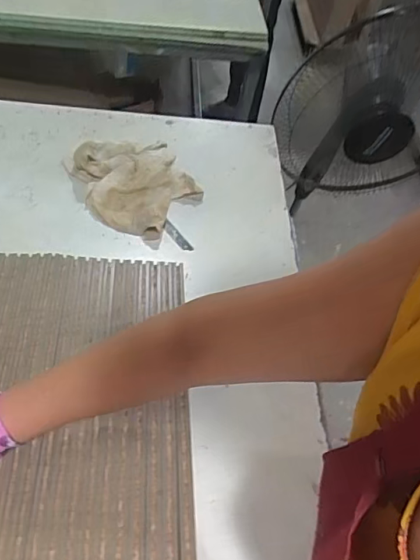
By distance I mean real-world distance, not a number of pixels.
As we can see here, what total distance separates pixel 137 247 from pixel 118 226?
0.060 metres

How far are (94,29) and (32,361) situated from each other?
130.4 cm

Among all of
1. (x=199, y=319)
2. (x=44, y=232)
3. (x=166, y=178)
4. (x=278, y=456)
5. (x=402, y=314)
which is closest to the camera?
(x=402, y=314)

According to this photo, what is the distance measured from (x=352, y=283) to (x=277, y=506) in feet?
1.060

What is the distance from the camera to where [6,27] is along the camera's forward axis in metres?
1.471

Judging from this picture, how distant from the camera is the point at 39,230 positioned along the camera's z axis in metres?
0.754

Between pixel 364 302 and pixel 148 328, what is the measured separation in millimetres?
181

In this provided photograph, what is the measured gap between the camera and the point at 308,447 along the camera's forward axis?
22.14 inches

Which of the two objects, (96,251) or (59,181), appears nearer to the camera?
(96,251)

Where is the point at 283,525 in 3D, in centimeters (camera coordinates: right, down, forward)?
(8.1, 27.5, 48.4)

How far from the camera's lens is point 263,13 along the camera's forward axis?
1.877 m

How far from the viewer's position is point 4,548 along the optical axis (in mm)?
348

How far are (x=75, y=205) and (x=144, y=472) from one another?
529 mm

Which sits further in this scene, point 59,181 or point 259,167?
point 259,167

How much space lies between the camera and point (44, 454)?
0.418 metres

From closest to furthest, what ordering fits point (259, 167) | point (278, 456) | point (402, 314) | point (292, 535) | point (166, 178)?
point (402, 314), point (292, 535), point (278, 456), point (166, 178), point (259, 167)

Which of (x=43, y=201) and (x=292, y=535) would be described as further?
(x=43, y=201)

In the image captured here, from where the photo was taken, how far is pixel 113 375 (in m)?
0.391

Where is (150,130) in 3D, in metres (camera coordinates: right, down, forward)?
(-0.138, -0.300, 1.040)

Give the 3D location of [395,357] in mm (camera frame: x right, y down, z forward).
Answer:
(102, 48, 277)

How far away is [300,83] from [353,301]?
2.938 ft

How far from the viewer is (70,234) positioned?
2.504 ft

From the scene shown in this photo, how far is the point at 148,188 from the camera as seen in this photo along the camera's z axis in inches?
32.59
